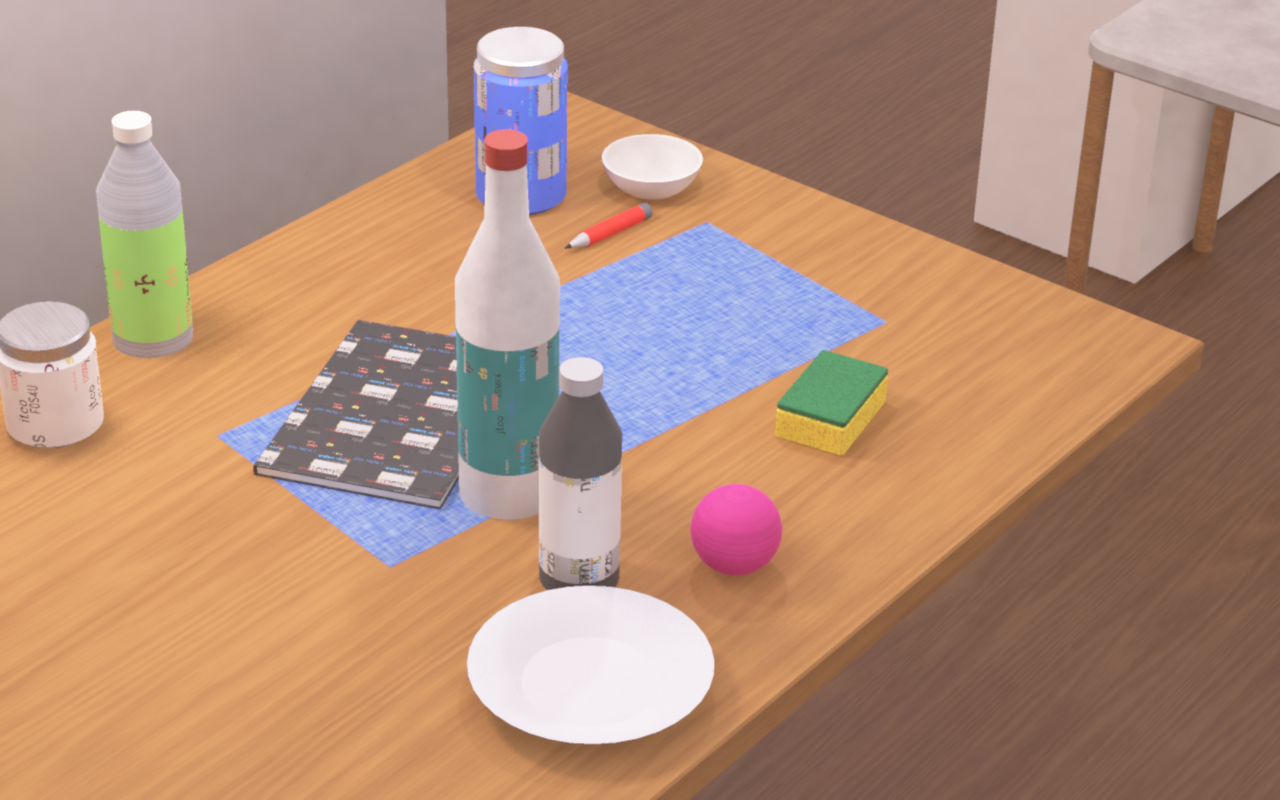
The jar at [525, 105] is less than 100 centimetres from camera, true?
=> nope
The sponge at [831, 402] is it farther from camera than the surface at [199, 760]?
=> yep
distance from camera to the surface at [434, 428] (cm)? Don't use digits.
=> two hundred one centimetres
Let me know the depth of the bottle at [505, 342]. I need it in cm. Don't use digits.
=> one hundred eighty-four centimetres
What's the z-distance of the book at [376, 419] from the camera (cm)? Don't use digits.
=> two hundred two centimetres
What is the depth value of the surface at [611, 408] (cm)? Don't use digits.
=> two hundred six centimetres
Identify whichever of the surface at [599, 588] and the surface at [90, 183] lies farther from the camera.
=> the surface at [90, 183]
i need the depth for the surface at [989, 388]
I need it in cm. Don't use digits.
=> two hundred ten centimetres
